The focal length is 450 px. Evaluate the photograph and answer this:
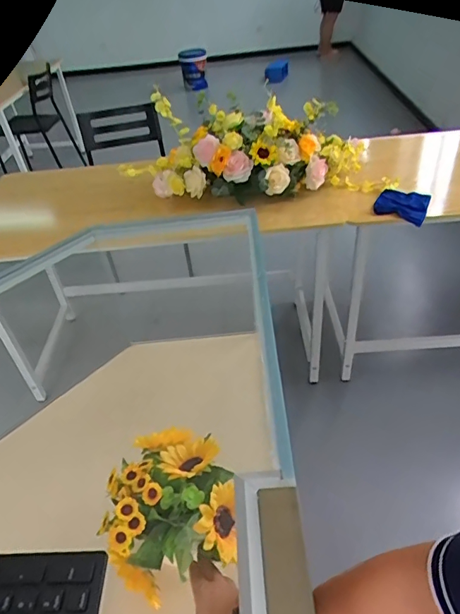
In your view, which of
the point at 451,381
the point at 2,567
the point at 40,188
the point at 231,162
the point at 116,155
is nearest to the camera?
the point at 2,567

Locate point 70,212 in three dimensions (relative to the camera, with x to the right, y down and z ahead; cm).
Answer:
(-53.8, -31.9, 151.8)

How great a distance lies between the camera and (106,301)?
85.89 inches

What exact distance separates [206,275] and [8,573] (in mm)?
1787

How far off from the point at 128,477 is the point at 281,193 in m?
0.908

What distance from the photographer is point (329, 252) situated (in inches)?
52.56

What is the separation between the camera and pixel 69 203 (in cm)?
150.4

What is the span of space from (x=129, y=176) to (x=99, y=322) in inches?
38.57

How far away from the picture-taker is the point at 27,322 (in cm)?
202.1

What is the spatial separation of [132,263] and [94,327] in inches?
14.71

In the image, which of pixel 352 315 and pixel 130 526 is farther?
pixel 352 315

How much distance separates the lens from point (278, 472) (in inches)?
16.83

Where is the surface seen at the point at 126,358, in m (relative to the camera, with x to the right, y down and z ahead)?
(-0.212, 0.105, 0.928)

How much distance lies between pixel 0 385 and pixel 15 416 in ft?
0.450

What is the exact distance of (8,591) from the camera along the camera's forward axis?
0.342 metres

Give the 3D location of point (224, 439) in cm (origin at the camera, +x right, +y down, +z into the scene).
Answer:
(-1.2, 26.5, 90.4)

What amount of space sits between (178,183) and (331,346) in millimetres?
797

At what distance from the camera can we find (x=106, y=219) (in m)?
1.500

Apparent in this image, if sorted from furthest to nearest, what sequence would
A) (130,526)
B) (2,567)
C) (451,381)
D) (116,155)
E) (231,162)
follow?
(116,155) → (451,381) → (231,162) → (130,526) → (2,567)

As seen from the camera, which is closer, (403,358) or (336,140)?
(336,140)

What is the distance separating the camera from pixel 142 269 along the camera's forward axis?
216.3 cm

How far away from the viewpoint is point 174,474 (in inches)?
23.09

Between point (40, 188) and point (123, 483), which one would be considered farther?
point (40, 188)
